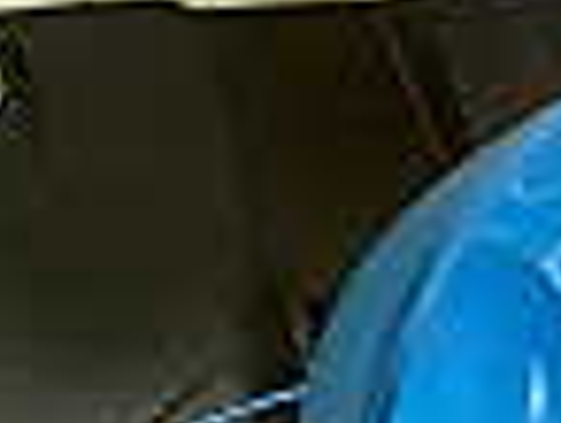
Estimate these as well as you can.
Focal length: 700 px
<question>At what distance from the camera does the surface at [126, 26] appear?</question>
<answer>0.46 metres.</answer>
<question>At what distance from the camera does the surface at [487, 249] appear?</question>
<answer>0.19 metres.</answer>
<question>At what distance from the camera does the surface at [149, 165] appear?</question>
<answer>0.44 metres.</answer>
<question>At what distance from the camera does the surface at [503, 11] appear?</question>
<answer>0.59 metres.</answer>
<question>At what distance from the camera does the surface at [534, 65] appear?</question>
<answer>0.59 metres.</answer>
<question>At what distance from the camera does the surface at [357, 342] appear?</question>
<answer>0.14 metres.</answer>
